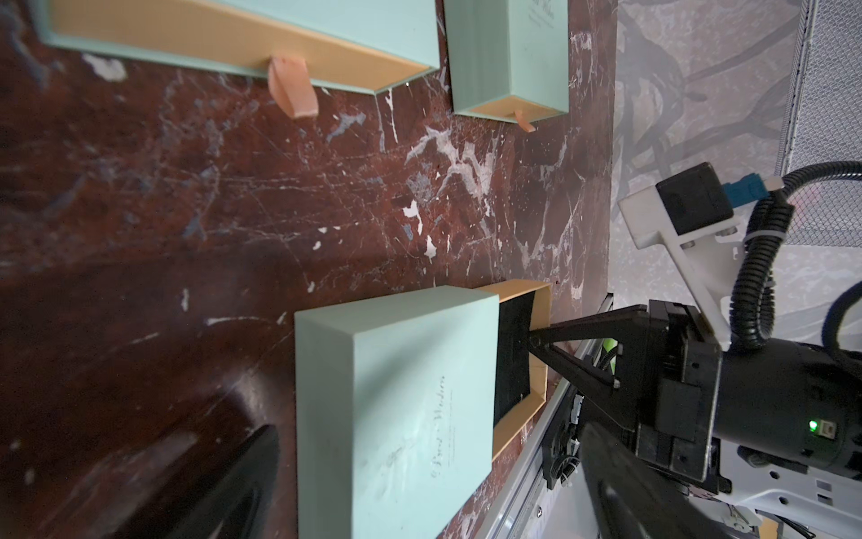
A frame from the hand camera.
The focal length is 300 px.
Report the horizontal and vertical correction that brings the gripper in line with the marble at (193,216). Use a full sentence.
Answer: The lateral and vertical move bringing the gripper in line with the marble at (193,216) is 6.6 cm left and 6.2 cm up.
Relative to the gripper, where exactly is the box at (507,38): left/right, above/below, ahead/behind? Use a full sentence.
Answer: To land the fingertips on the box at (507,38), translate the gripper 3.7 cm right, 11.5 cm up and 11.1 cm forward.
Range to the marble at (193,216)? Use a full sentence.
Answer: Along the camera's viewing axis, the marble at (193,216) is 8.5 cm out.
